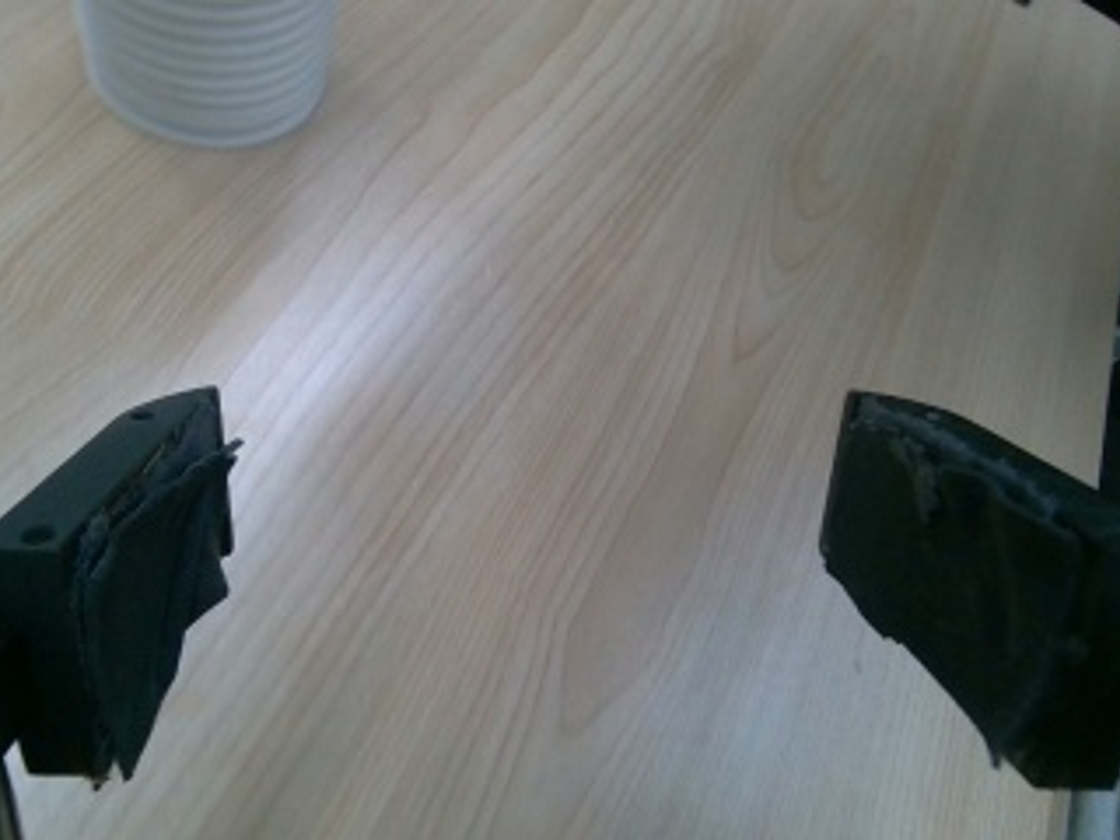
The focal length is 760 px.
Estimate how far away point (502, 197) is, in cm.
24.4
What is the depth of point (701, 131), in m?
0.283
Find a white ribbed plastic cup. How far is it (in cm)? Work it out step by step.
Position in the image: (208, 68)
Endpoints: (89, 73), (327, 73)
Span in the image = 327 - 89 = 238 px
Real span ≈ 6.9 cm
Distance from the camera = focal length × real span / span in the image = 760 × 6.9 / 238 = 22.0 cm
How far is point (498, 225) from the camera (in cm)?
23.8
